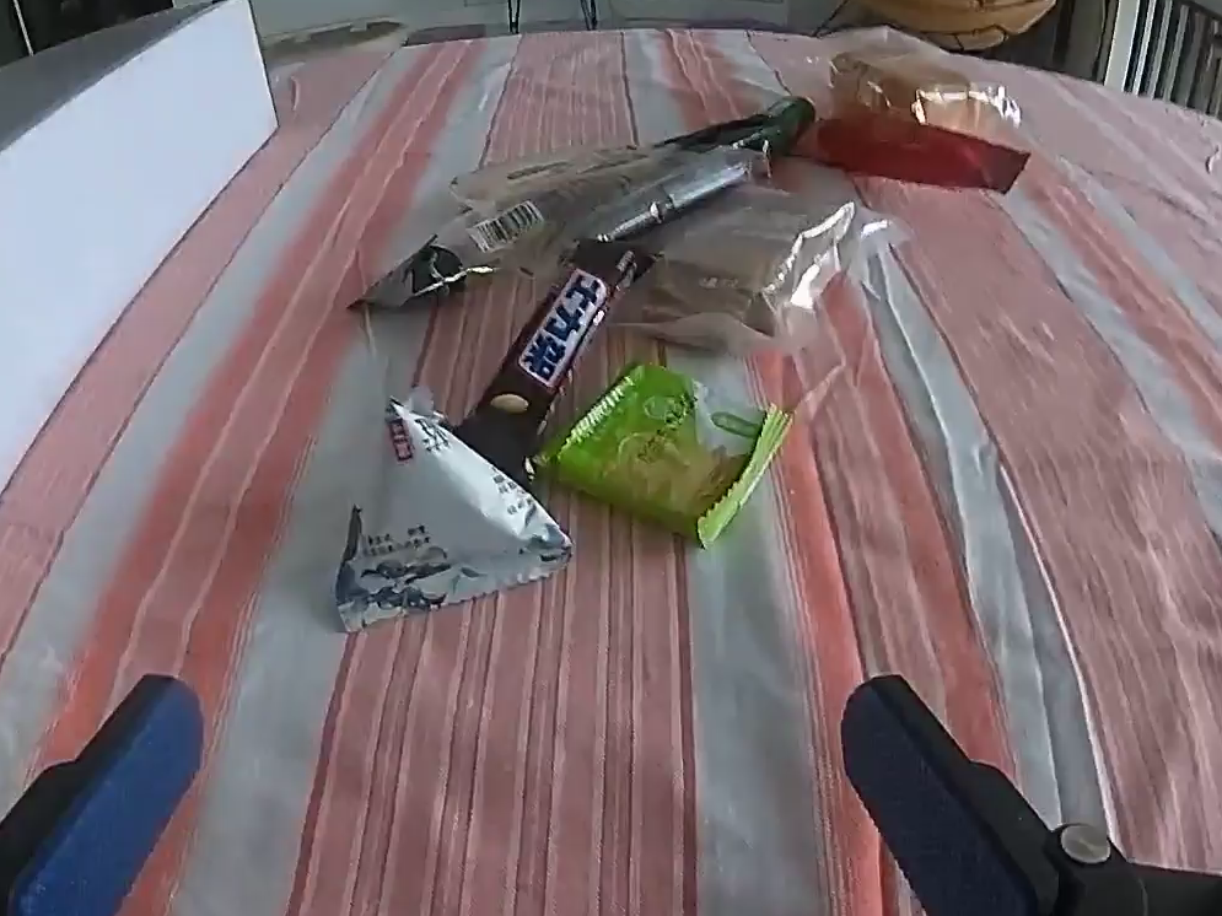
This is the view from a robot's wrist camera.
Suppose the lens is sharp at the distance of the red packet near x=914, y=147. Is the white pyramid packet near x=441, y=534 blurry from being in front of the focus or behind the focus?
A: in front of the focus B: behind the focus
Answer:
A
Gust hitting the red packet near x=914, y=147 on its outward-facing side: would it move left or right in the photo?
A: left B: right
Answer:
A
To have a horizontal scan of the image reach the green packet near x=662, y=448 before the red packet near x=914, y=147, should it begin at the left or right edge?
A: left B: right
Answer:
A
If a sheet slid horizontally across the camera's lens and covered the green packet near x=662, y=448 before the white pyramid packet near x=441, y=534, which side did it come in from, right or left?
A: right B: left
Answer:
A
Does the white pyramid packet near x=441, y=534 fail to be farther from the camera than the red packet near x=914, y=147?
A: yes B: no
Answer:
A
